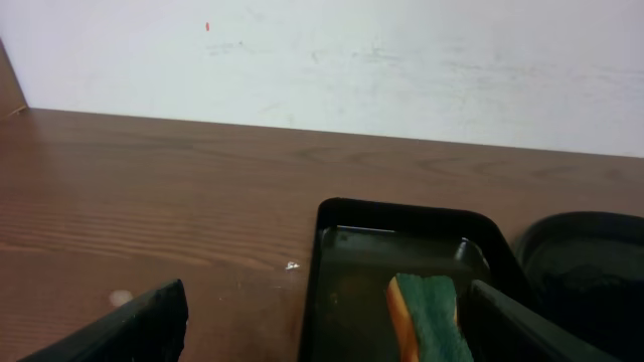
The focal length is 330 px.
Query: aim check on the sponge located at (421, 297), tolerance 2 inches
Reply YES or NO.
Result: NO
